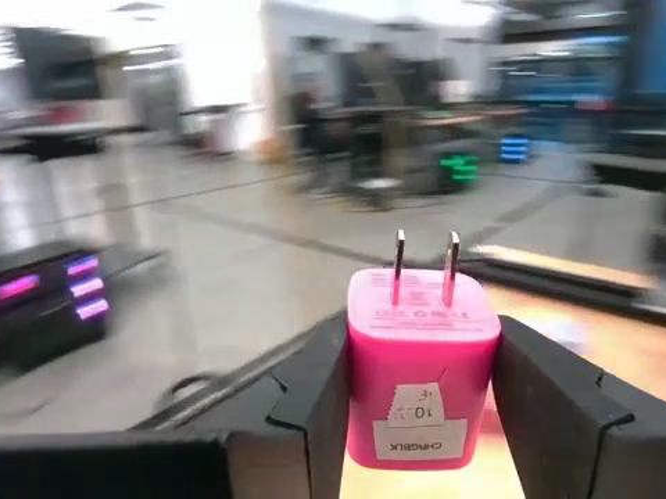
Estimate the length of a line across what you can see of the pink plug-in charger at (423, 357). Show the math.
Actual size ≈ 4.8 cm
Edges: (423, 269), (423, 470)
Size in pixels = 470 - 269 = 201 px
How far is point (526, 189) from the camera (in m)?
5.012
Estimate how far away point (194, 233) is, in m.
3.877
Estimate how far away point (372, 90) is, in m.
4.714
